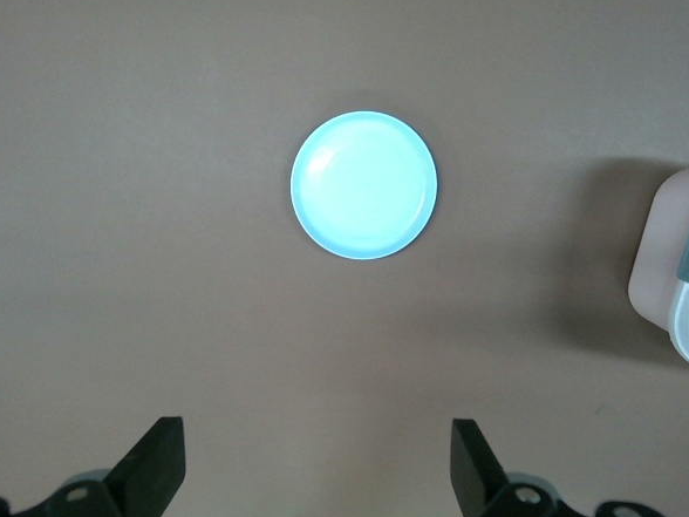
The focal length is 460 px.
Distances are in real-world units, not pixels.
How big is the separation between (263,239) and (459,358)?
31.5 centimetres

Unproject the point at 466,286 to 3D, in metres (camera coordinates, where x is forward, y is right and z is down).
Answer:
(0.608, 0.164, 0.038)

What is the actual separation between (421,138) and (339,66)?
138 millimetres

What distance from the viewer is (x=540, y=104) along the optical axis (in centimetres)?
56.9

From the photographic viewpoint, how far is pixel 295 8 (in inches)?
22.50

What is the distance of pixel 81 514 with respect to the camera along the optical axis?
3.76 inches

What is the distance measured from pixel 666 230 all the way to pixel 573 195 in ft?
0.36

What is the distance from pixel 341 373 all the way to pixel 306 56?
423mm

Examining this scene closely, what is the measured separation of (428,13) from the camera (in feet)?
1.84

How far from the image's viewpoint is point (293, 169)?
58.3 centimetres

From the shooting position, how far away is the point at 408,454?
0.65m

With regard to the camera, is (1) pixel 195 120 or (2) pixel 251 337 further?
(2) pixel 251 337

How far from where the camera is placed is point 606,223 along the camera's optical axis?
1.916 feet

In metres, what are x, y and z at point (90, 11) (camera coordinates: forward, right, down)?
(0.588, -0.325, -0.317)

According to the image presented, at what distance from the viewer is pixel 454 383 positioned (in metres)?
0.63

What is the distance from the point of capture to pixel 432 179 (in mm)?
575

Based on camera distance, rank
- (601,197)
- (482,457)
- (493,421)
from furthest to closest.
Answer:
(493,421) → (601,197) → (482,457)

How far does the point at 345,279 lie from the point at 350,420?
206 mm

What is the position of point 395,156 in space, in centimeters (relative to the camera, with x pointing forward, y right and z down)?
(58.2, 6.5, -12.9)

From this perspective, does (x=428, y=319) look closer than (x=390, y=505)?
Yes

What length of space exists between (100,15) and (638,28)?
2.192 feet

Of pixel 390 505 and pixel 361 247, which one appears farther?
pixel 390 505

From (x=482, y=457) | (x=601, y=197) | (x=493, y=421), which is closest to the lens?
(x=482, y=457)
